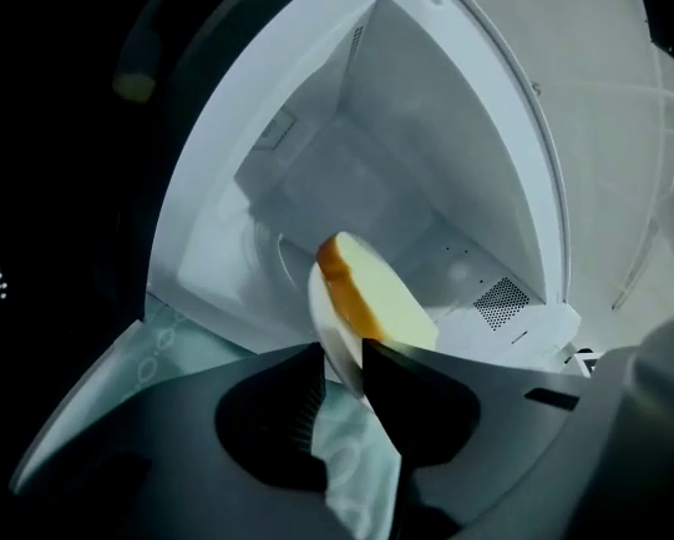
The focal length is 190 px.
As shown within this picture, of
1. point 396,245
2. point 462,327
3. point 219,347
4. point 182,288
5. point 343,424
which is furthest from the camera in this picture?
point 396,245

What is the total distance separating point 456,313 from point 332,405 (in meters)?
0.192

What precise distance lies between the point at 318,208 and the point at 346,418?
31.7 cm

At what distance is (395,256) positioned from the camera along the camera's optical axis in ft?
1.307

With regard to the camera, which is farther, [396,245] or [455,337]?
[396,245]

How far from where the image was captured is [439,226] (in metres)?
0.334

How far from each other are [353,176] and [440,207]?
165 millimetres

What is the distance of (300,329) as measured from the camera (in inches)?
6.18

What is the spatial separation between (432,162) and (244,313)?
0.238 metres

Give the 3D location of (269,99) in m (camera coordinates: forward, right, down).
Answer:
(0.055, -0.027, -0.067)

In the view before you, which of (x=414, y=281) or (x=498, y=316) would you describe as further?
(x=414, y=281)

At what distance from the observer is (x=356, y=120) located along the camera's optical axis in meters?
0.224

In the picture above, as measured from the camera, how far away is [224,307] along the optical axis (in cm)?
12.6

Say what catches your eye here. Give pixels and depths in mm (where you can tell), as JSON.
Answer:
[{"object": "plate", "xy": [324, 318]}, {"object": "microwave", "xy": [315, 176], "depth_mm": 300}]

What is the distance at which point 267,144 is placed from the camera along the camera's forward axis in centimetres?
18.1

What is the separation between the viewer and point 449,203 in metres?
0.245

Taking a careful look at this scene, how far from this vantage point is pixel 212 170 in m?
0.067

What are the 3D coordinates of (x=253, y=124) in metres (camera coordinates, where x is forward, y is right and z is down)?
(0.061, -0.035, -0.059)
